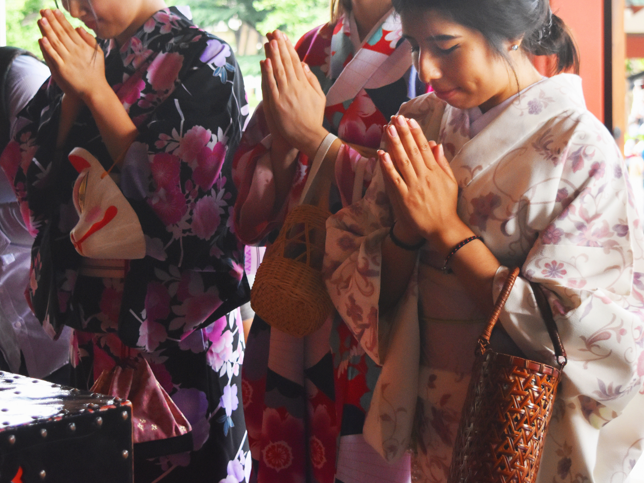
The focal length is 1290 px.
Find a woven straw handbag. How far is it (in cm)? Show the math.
Position in the image: (300, 256)
Edge pixels: (282, 330), (329, 136)
Apparent size = sqrt((329 - 282)^2 + (330 - 136)^2) = 200 px
Real size: about 30.0 cm
Distance from the camera = focal length * real size / apparent size = 1290 * 30.0 / 200 = 193.5 cm
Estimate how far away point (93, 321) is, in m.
2.33
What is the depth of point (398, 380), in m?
1.84
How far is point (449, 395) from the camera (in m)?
1.84
